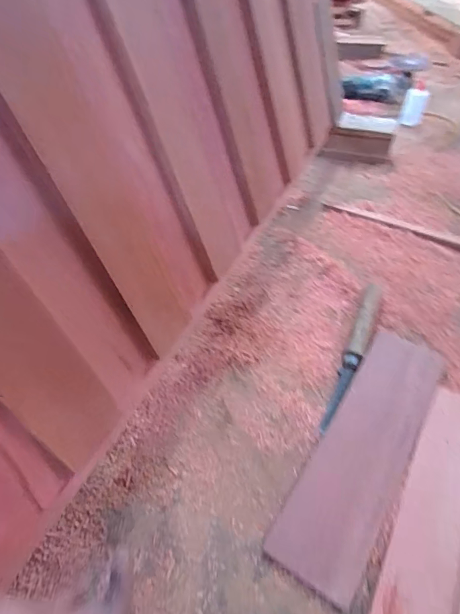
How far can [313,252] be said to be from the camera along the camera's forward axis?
0.760 metres

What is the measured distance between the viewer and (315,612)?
38.1 centimetres

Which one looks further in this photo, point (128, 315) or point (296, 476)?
point (296, 476)

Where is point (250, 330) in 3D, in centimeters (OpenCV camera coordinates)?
(3.1, 3.8, 62.6)

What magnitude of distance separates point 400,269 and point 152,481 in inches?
21.90

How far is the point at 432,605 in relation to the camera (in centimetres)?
38.4

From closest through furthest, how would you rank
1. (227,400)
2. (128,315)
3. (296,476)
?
(128,315) < (296,476) < (227,400)

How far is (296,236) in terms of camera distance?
2.610 ft

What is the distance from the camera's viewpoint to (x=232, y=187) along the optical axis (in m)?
0.551

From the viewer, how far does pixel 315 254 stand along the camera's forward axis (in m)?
0.753

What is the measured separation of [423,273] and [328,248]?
6.85 inches

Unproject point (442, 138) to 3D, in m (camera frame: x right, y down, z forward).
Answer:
(0.592, -0.470, 1.157)

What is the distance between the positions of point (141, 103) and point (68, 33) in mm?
93

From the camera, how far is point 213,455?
0.488m

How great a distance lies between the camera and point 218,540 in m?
0.421

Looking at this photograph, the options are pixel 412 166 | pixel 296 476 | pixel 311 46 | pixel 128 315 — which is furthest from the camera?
pixel 412 166

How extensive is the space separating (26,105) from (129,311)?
0.195 m

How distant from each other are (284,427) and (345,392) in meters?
0.098

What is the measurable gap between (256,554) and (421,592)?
0.163 metres

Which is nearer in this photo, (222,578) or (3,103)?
(3,103)

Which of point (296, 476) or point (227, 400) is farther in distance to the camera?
point (227, 400)

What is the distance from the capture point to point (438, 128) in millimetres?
1191

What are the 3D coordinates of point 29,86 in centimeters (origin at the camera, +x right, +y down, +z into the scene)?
(-15.1, -16.5, 29.0)
